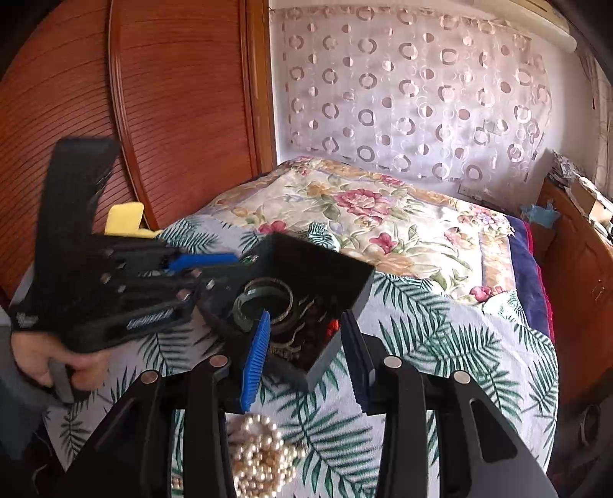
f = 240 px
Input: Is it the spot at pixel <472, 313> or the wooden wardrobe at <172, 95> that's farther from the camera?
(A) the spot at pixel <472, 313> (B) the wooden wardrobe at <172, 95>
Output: (B) the wooden wardrobe at <172, 95>
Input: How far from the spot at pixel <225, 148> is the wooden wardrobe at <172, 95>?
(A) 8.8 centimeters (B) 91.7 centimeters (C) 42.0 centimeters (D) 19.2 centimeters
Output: (C) 42.0 centimeters
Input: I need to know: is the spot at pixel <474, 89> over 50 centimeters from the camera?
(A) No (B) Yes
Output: (B) Yes
